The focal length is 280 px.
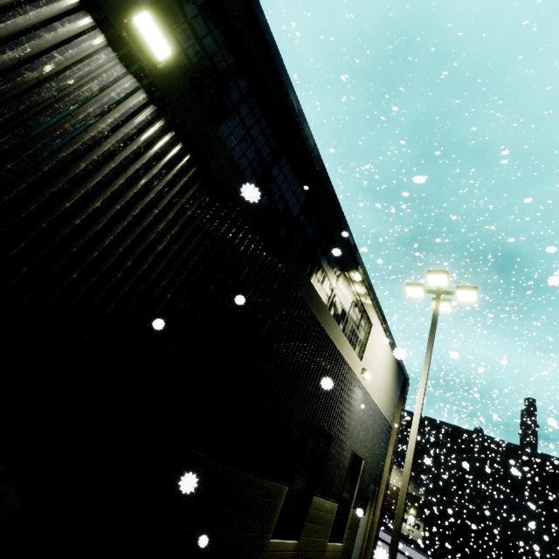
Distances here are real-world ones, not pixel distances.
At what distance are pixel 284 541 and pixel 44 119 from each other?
8.59 m

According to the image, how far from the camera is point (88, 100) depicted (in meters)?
2.93

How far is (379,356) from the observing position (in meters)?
11.0

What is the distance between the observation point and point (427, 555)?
26.9m

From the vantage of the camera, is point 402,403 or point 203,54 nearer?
point 203,54

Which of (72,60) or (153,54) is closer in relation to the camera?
(72,60)

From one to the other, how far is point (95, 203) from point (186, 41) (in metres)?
2.77

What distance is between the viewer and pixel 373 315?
1018 cm

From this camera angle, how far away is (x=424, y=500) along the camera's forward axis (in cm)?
3875

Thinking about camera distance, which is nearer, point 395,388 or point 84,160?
point 84,160

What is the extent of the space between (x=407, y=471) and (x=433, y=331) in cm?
461

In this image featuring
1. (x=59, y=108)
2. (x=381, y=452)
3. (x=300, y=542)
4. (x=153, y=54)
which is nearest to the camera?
(x=59, y=108)

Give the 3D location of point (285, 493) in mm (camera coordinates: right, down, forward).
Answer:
(126, 4749, 6215)

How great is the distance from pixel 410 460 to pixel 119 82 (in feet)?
34.7

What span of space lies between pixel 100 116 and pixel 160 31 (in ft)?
5.37

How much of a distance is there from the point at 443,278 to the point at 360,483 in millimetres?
7904

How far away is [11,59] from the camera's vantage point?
2459 millimetres

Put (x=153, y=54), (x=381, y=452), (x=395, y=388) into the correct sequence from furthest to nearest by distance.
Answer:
(x=395, y=388) > (x=381, y=452) > (x=153, y=54)

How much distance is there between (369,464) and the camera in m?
10.7

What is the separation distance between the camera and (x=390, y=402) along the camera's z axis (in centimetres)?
1259

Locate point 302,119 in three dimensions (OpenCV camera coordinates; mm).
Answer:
(478, -3311, 5773)

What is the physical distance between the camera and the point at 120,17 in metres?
3.12

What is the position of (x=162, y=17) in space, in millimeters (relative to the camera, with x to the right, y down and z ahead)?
(-1531, -3409, 3643)
